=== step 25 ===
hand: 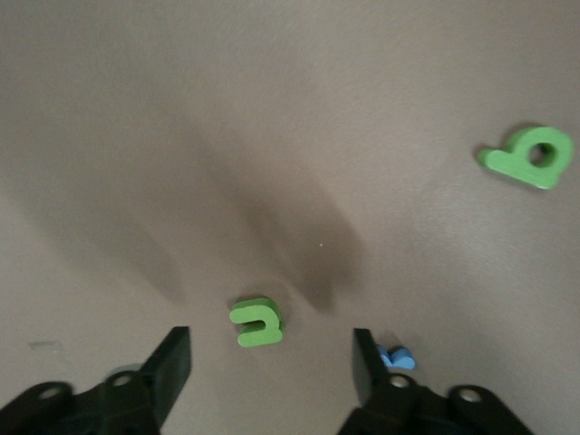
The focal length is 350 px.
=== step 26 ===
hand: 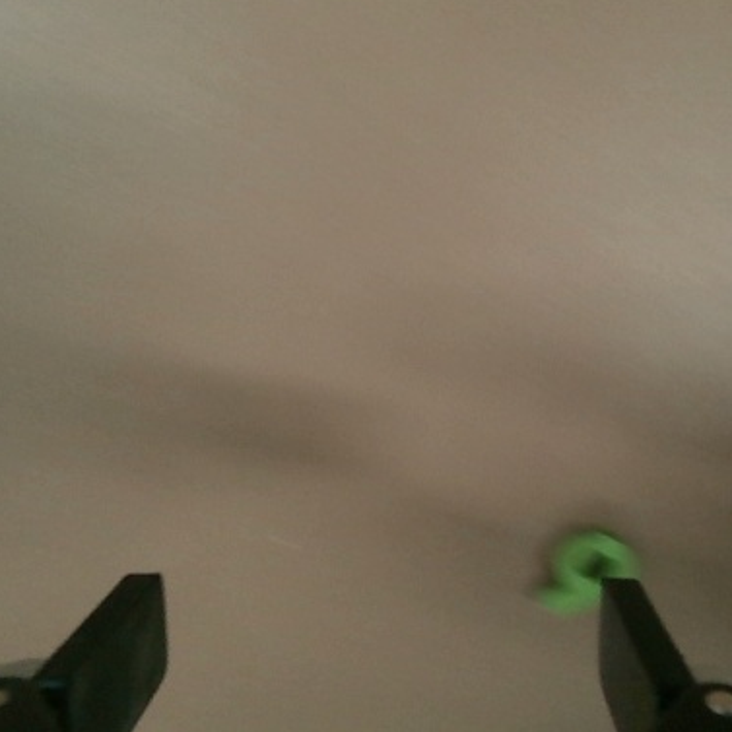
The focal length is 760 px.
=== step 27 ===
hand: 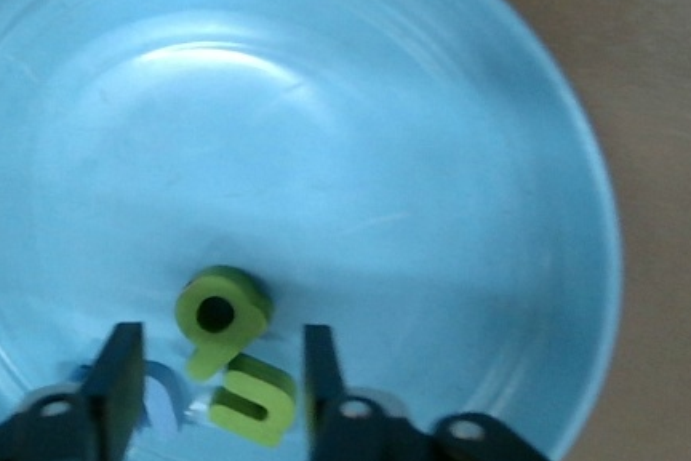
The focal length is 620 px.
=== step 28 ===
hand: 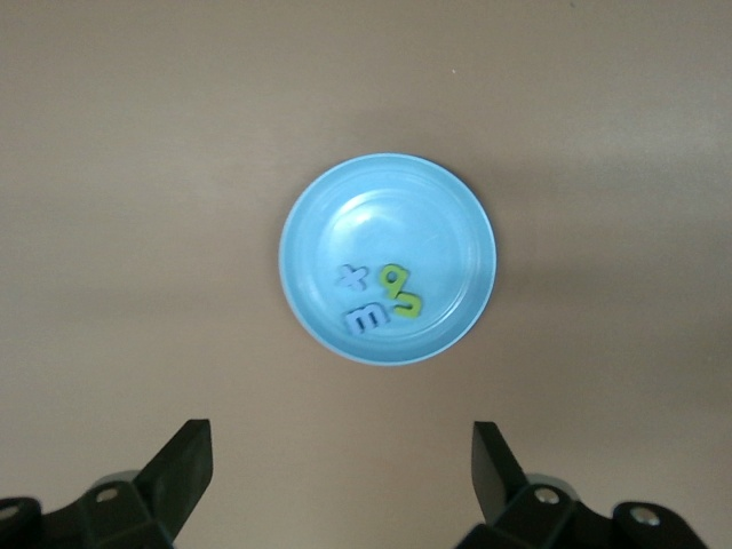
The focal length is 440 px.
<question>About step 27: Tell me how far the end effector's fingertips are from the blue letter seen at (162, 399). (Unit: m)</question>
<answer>0.034 m from the fingertips.</answer>
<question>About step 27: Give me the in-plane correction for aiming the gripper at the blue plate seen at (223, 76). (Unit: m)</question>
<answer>Go 0.001 m right and 0.080 m up.</answer>
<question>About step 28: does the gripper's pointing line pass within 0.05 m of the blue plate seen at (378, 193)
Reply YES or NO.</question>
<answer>NO</answer>
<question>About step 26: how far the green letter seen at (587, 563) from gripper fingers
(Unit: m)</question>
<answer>0.118 m, roughly.</answer>
